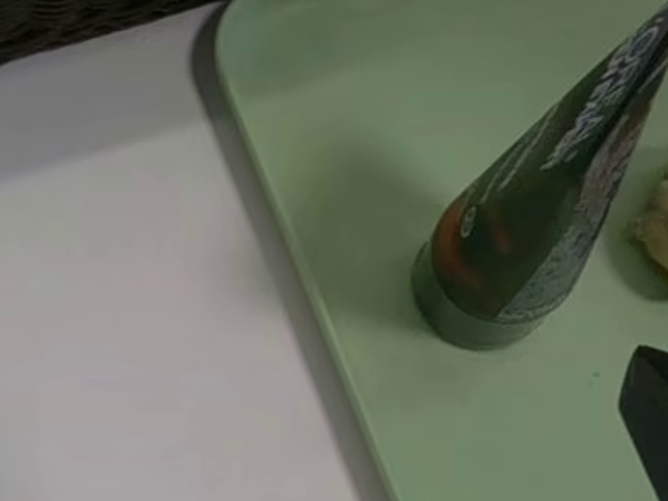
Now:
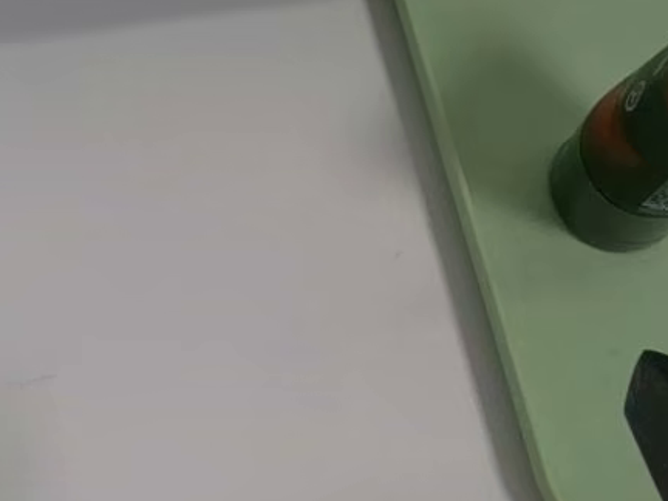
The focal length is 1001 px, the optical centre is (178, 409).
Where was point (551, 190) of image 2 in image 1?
[414, 297]
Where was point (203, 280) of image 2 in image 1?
[79, 442]
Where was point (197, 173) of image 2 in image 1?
[60, 332]
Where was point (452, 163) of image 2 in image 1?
[308, 288]
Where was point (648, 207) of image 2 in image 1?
[504, 318]
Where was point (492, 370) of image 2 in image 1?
[375, 489]
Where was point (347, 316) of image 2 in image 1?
[225, 456]
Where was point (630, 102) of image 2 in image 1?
[461, 227]
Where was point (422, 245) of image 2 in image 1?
[292, 371]
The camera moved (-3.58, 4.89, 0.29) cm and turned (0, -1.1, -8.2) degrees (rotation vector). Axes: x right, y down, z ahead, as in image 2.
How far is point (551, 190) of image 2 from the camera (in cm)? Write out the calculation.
Match in image 1: (414, 297)
Lens distortion: small
With the camera's turn undone = (414, 297) rotated by (0, 1.1, 8.2) degrees = (448, 333)
Parallax in y = 333 - 190 = 143 px
Pixels from centre = 333 - 409 = -76 px
Depth = (focal length * move down - pixels from centre * move ahead) / parallax = (1001 * 4.89 - (-76) * 0.29) / 143 = (4894.89 - (-22.04)) / 143 = 4916.93 / 143 = 34.4 cm
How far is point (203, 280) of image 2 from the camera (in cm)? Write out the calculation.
Match in image 1: (79, 442)
Lens distortion: small
With the camera's turn undone = (79, 442) rotated by (0, 1.1, 8.2) degrees = (95, 429)
Parallax in y = 429 - 280 = 149 px
Pixels from centre = 429 - 409 = 20 px
Depth = (focal length * move down - pixels from centre * move ahead) / parallax = (1001 * 4.89 - 20 * 0.29) / 149 = (4894.89 - 5.8) / 149 = 4889.09 / 149 = 32.8 cm
